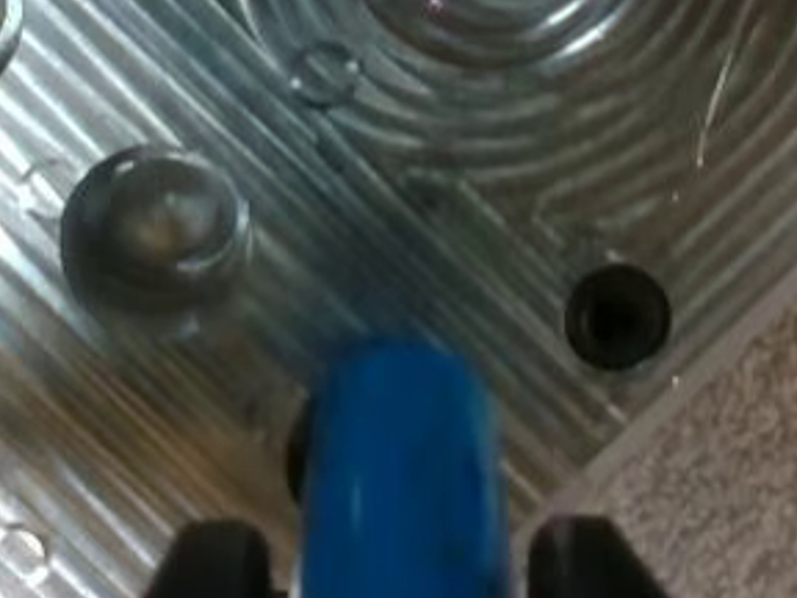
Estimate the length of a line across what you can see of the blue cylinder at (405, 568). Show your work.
Actual span ≈ 1.4 cm
Edges: (303, 568), (507, 568)
Span in the image = 507 - 303 = 204 px
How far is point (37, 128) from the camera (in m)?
0.159
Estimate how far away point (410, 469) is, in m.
0.128
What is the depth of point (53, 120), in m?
0.159
